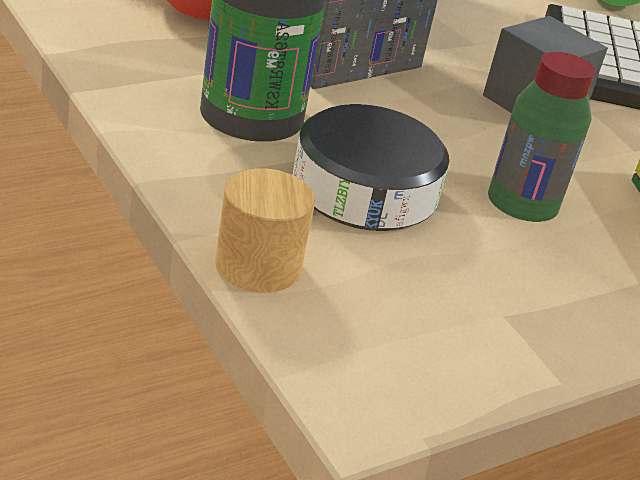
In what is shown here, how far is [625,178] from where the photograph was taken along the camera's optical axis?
686 mm

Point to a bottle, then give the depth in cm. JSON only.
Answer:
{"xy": [543, 139], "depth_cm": 59.7}

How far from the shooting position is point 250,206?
20.27 inches

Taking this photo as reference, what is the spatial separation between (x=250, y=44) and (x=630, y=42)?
34.5 cm

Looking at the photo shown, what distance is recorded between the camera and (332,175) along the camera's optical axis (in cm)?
57.7

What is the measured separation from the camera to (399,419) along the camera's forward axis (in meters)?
0.480

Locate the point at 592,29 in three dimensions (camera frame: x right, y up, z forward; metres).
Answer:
(0.207, 0.160, 0.828)

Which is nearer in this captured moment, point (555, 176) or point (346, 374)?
point (346, 374)

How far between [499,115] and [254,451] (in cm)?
74.4

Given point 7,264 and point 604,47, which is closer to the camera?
point 604,47

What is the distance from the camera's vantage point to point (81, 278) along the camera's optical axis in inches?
61.62

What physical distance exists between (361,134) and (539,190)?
0.348 ft

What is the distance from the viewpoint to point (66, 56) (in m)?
0.695

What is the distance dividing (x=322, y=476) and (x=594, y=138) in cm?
36.2

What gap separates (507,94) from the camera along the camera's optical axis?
2.393 feet

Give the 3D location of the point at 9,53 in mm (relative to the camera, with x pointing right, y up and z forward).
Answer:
(-587, 353, 2057)

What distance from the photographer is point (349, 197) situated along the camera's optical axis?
579 millimetres

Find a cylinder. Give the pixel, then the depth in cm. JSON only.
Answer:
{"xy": [264, 229], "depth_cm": 51.3}
